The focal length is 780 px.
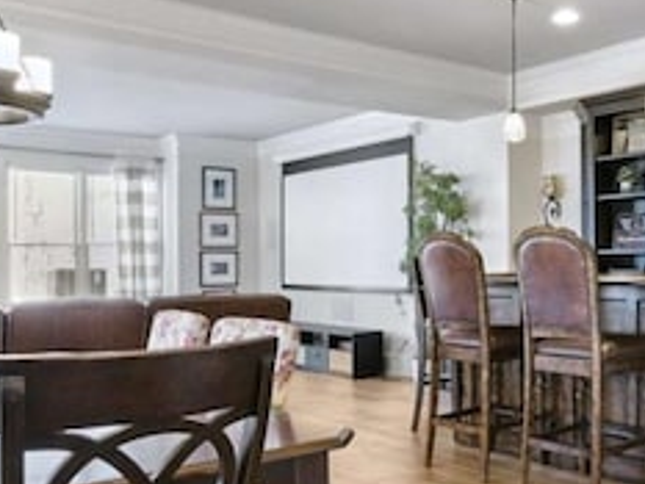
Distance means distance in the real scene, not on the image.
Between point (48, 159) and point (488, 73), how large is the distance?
5.13 m

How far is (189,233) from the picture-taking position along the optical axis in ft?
30.9

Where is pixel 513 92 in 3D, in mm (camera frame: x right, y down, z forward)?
(1471, -1123, 5854)

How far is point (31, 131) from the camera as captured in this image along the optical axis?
874 centimetres

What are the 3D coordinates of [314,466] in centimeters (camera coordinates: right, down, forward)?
(-1, 48, 165)

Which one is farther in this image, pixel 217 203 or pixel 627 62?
pixel 217 203

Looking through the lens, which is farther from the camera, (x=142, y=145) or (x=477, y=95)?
(x=142, y=145)

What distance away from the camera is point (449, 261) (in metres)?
3.73

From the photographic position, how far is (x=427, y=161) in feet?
23.8

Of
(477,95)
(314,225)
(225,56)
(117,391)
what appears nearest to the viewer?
(117,391)

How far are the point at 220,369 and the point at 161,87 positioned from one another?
19.4ft

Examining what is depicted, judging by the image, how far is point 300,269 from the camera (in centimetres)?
913

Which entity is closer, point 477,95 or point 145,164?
point 477,95

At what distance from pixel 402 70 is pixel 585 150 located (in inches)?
60.1

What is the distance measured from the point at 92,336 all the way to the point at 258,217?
467 centimetres

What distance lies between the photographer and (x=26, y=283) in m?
8.80

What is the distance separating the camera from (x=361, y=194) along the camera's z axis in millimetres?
8180

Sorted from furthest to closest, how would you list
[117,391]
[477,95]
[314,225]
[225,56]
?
1. [314,225]
2. [477,95]
3. [225,56]
4. [117,391]

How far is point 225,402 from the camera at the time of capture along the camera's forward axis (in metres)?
1.23

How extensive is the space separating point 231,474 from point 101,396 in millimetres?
279

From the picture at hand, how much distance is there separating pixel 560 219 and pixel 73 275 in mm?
5503

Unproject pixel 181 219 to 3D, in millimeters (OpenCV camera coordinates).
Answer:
(-1605, -233, 9382)

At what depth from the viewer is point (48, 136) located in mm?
8879
